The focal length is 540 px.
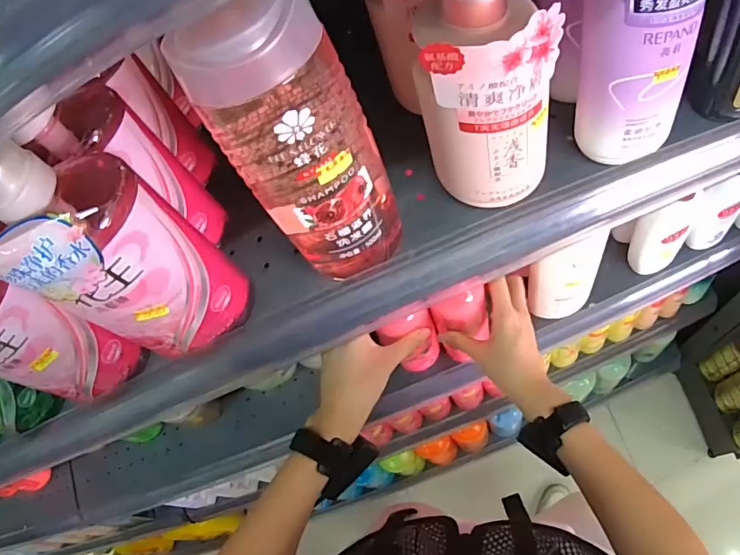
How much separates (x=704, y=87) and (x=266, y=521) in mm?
510

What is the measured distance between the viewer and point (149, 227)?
0.863ft

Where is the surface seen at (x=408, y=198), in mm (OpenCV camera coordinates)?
(27, -57, 384)

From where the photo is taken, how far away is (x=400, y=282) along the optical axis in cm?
37.2

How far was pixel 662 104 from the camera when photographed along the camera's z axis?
302 mm

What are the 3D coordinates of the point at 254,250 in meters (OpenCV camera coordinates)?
(-0.088, -0.021, 0.405)

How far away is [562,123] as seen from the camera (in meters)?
0.363

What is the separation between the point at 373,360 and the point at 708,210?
438mm

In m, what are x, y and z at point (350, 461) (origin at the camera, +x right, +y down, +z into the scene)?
(-0.020, 0.171, 0.480)

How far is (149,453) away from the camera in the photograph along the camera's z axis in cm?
71.2

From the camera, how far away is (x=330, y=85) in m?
0.241

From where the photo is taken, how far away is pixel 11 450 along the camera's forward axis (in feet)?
1.327

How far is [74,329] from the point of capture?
30.9 centimetres

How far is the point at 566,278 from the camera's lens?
562 millimetres
